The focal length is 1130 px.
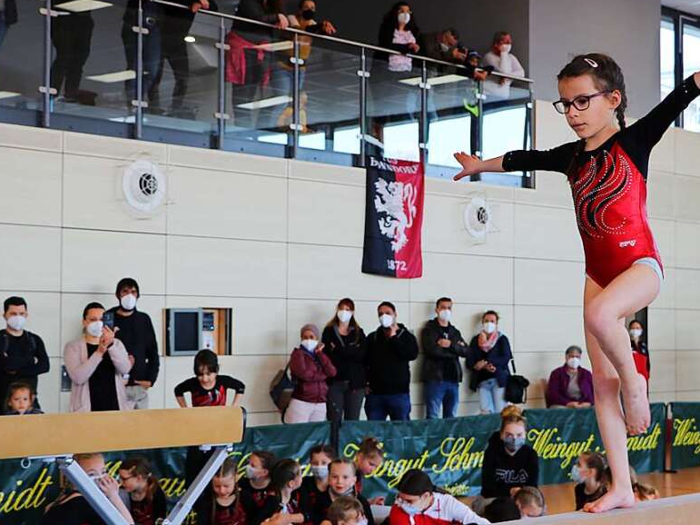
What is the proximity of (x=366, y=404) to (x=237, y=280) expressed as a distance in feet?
7.06

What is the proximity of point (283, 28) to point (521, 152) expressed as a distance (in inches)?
349

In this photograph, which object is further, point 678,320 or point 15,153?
point 678,320

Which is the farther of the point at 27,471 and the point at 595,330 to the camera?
the point at 27,471

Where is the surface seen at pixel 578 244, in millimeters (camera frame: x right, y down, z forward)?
(3553, -275, 17458)

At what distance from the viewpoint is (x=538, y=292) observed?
1675cm

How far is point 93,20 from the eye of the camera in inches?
452

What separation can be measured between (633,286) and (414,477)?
4.25 meters

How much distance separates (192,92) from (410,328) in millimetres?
4507

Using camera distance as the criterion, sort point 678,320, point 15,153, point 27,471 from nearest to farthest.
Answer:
point 27,471 < point 15,153 < point 678,320

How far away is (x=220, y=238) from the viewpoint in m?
13.1

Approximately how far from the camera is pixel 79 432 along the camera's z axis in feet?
20.4

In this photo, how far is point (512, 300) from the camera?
1634cm

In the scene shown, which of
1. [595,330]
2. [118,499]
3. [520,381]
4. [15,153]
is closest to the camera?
[595,330]

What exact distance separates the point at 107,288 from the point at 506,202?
21.3 ft

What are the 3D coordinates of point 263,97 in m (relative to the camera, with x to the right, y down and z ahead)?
(-0.99, -1.90, 13.04)

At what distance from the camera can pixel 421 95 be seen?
14.6 metres

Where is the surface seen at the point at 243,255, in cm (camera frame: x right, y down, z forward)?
(-126, -8, 1339)

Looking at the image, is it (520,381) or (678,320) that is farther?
(678,320)

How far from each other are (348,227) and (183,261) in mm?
2487

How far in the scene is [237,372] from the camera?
13.2m

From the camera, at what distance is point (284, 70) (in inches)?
516

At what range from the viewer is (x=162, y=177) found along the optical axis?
41.2 feet
